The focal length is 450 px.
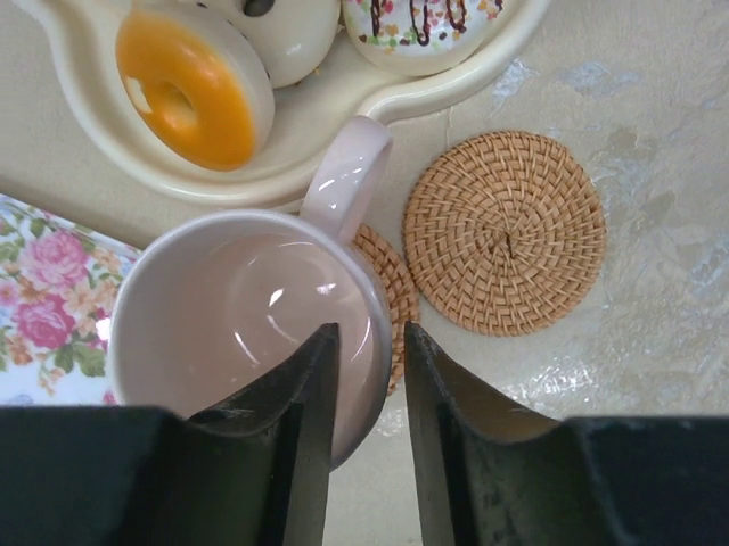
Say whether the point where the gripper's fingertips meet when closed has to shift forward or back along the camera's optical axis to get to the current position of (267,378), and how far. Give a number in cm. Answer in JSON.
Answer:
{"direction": "back", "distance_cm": 5.2}

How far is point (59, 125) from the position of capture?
224mm

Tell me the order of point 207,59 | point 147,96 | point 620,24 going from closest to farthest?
point 207,59 < point 147,96 < point 620,24

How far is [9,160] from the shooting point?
22.6 cm

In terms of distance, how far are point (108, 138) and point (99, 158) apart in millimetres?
23

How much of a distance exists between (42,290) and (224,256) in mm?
139

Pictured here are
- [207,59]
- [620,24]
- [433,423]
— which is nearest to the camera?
[433,423]

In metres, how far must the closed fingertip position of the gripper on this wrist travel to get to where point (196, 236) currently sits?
0.06

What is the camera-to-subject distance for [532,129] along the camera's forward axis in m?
0.22

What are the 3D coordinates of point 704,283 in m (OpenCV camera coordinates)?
(0.165, 0.002, 0.221)

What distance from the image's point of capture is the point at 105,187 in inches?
8.88

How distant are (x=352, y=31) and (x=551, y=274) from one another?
14.4cm

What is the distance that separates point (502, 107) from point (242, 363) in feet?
0.55

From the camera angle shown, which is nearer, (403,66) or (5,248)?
(403,66)

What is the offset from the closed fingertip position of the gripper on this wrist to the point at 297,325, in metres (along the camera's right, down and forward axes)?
(-0.029, 0.000, 0.028)

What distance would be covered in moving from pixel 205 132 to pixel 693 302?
0.24 metres

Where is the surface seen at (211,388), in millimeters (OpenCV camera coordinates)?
(-60, 40, 165)

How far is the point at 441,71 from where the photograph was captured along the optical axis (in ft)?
0.66

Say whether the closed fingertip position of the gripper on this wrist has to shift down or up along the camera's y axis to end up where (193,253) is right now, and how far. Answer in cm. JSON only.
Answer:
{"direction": "up", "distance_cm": 2.7}

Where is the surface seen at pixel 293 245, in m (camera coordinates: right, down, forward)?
(-0.029, -0.013, 0.165)

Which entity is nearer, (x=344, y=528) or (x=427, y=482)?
(x=427, y=482)

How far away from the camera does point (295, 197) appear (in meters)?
0.22

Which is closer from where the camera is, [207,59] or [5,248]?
[207,59]

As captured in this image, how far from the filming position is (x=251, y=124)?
0.17 metres

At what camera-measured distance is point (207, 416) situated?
7.3cm

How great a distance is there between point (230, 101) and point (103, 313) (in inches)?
5.34

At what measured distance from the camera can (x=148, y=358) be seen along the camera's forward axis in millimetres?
147
